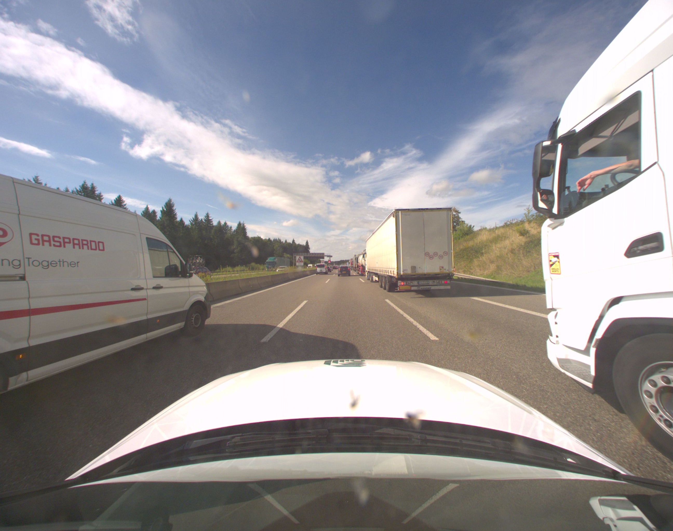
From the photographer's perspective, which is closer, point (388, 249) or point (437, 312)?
point (437, 312)

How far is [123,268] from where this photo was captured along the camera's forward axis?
384 cm

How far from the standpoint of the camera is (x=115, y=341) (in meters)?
3.72

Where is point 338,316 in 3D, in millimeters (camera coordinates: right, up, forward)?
(-90, -1556, 7479)

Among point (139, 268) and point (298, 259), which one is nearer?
point (139, 268)

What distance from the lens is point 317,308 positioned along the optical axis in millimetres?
9080

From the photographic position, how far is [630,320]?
2.10m

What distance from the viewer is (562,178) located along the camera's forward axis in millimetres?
2861

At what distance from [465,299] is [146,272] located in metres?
10.7

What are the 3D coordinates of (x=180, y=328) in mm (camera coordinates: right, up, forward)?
(-3281, -1295, 5123)

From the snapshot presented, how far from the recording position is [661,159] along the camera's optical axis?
1879 mm

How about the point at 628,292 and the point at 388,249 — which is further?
the point at 388,249

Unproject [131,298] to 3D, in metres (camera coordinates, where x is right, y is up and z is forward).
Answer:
(-3.31, -0.53, 3.97)

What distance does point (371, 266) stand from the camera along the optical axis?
2119cm

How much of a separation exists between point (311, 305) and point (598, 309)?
27.2 feet

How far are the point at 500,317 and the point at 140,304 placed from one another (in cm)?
820

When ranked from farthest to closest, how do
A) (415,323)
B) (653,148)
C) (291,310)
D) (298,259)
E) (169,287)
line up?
(298,259) → (291,310) → (415,323) → (169,287) → (653,148)

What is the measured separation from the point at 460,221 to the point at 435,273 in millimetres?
47573

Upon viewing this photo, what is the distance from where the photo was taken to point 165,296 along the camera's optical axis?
4.73 m

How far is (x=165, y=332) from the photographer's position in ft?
15.0

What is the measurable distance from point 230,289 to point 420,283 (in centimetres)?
1047

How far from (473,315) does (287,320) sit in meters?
5.41

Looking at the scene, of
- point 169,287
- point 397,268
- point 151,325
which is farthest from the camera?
point 397,268
